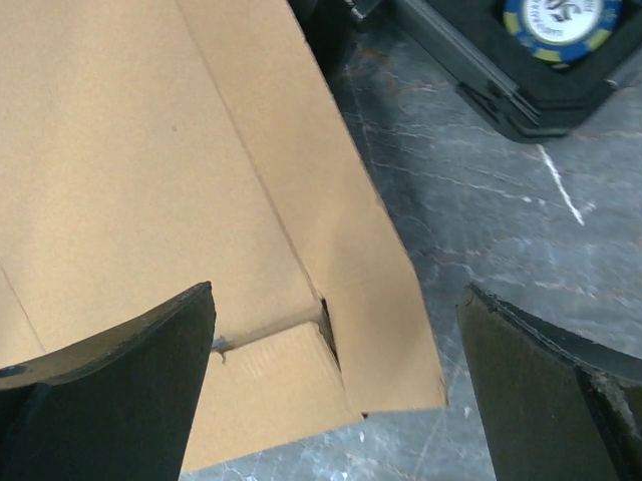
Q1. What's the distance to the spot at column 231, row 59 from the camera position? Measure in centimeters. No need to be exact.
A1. 21cm

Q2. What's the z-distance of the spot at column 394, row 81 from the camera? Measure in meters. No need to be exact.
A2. 0.22m

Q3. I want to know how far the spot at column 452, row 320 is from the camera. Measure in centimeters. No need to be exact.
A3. 22cm

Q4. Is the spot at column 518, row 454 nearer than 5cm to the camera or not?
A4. no

